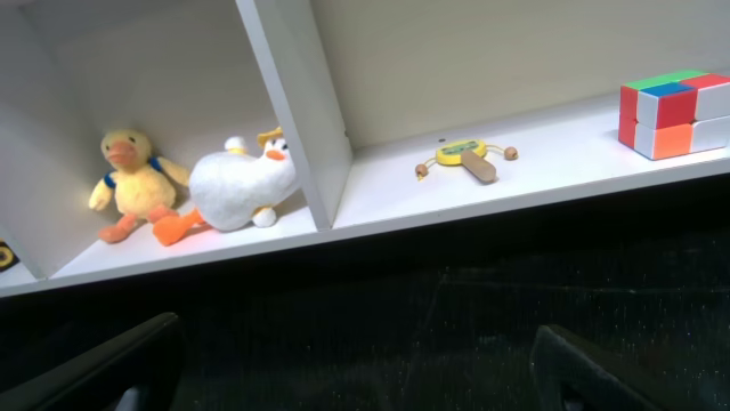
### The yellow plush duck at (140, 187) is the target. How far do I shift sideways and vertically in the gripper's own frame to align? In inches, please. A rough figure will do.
left: 10 inches; down: 4 inches

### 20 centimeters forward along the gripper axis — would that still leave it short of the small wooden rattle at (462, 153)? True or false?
true

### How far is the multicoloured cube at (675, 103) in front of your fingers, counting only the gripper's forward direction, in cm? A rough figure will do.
20 centimeters

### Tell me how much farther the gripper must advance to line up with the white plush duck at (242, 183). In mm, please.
233 millimeters

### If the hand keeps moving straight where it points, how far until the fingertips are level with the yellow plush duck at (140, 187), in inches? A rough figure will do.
12 inches

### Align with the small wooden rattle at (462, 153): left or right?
right

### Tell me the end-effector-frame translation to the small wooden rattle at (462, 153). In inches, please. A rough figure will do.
right: 4 inches; down: 2 inches; forward: 11 inches

